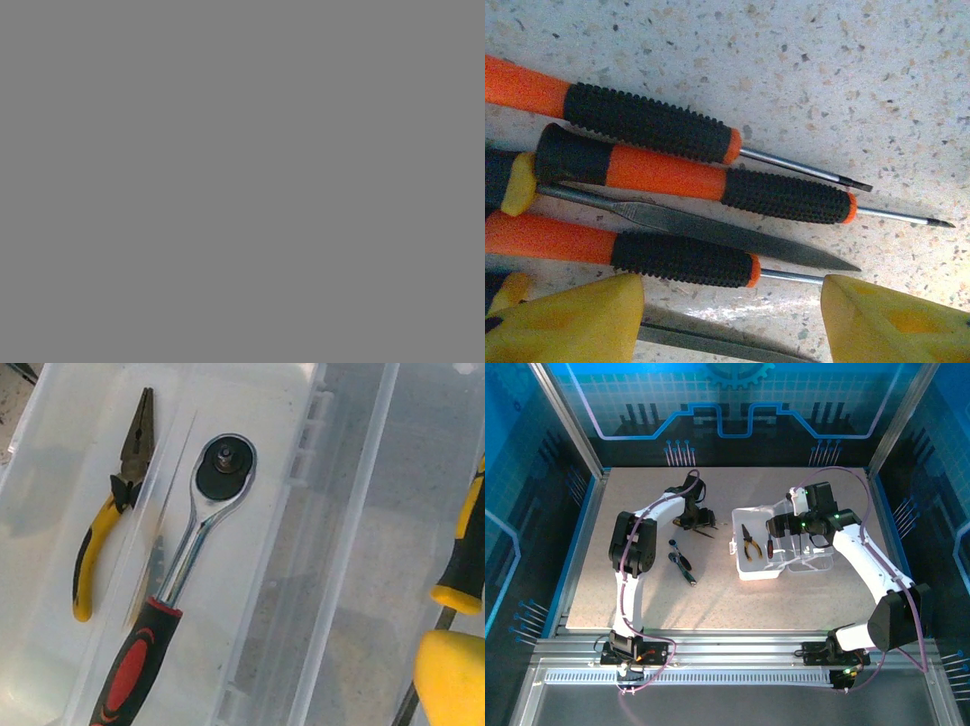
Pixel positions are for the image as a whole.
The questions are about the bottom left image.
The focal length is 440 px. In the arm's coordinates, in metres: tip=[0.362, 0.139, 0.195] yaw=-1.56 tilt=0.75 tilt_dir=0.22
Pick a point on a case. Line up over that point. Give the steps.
Case: pixel (35, 459)
Going straight down, the gripper lands at: (250, 628)
Gap right in the image ≈ -0.120 m
Gap up in the image ≈ 0.097 m
Image right, in the arm's axes = (cos(yaw), sin(yaw)) = (cos(-1.56), sin(-1.56)) = (0.011, -1.000)
Image up, in the arm's axes = (-sin(yaw), cos(yaw)) = (1.000, 0.011)
Move = gap right * image right + gap up * image up = -0.120 * (0.011, -1.000) + 0.097 * (1.000, 0.011) = (0.096, 0.121) m
Goal = tip + move = (0.362, 0.139) + (0.096, 0.121) = (0.458, 0.260) m
Distance to move = sqrt(0.096^2 + 0.121^2) = 0.154 m
Already lined up (within 0.02 m)? 0.154 >= 0.02, so no
